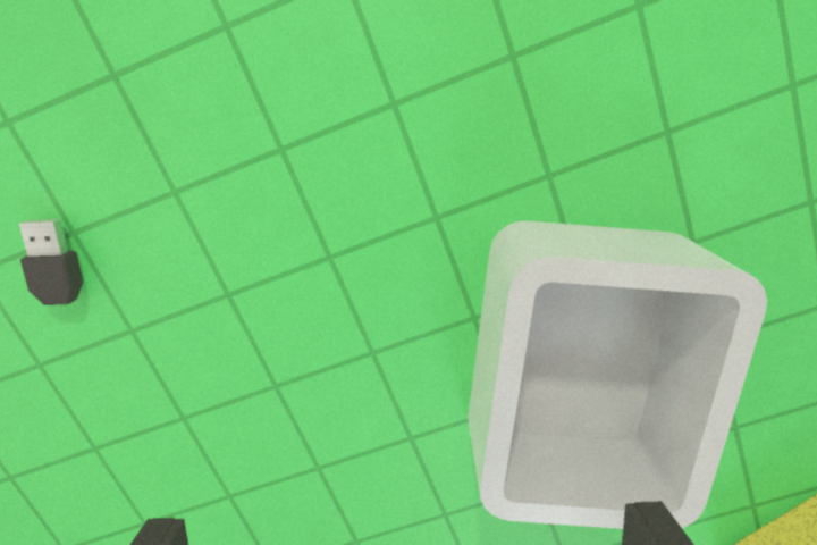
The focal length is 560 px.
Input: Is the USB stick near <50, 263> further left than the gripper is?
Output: Yes
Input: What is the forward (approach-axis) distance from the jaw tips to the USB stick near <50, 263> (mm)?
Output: Around 70 mm
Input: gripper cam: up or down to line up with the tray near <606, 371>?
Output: Up
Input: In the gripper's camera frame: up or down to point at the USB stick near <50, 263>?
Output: Up
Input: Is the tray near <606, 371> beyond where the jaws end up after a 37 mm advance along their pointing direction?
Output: Yes
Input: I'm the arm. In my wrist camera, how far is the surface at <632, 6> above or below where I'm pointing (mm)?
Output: 137 mm up
